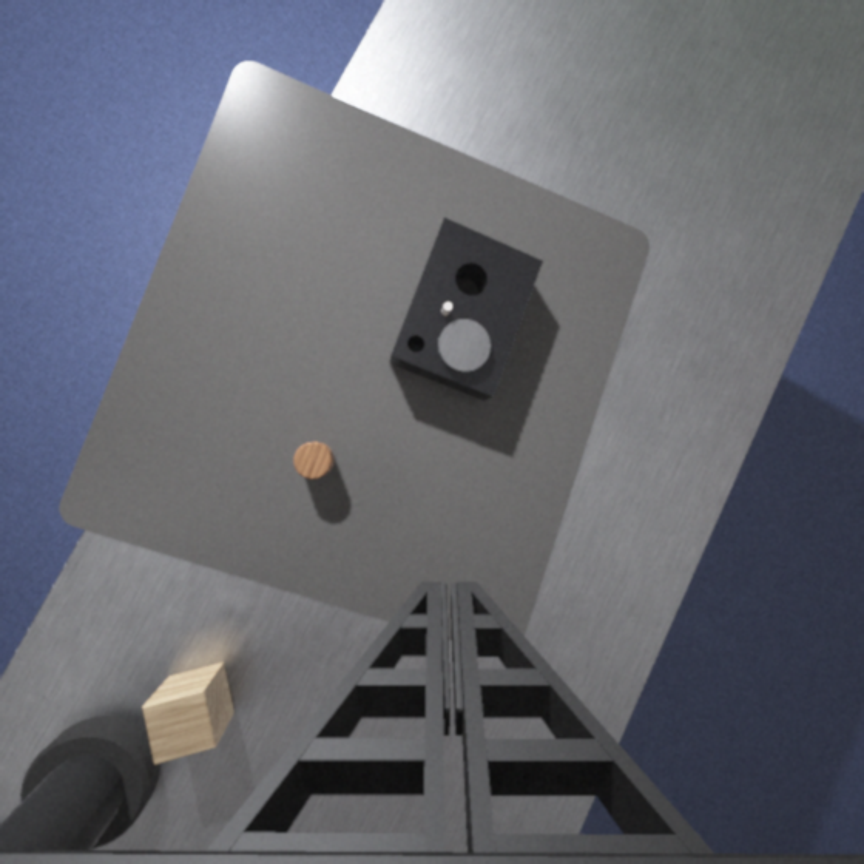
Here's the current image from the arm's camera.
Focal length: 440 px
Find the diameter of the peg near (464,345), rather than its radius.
approximately 1.7 inches
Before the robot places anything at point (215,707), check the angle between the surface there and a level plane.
approximately 89°
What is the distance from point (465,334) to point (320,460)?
approximately 6.1 inches
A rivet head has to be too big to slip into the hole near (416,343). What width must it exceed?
approximately 0.6 inches
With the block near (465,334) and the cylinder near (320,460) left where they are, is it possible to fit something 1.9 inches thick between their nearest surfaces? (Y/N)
Y
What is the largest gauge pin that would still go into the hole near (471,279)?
approximately 1.1 inches
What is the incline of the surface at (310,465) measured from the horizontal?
approximately 0°
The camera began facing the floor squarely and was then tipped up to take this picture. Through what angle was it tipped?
approximately 7°
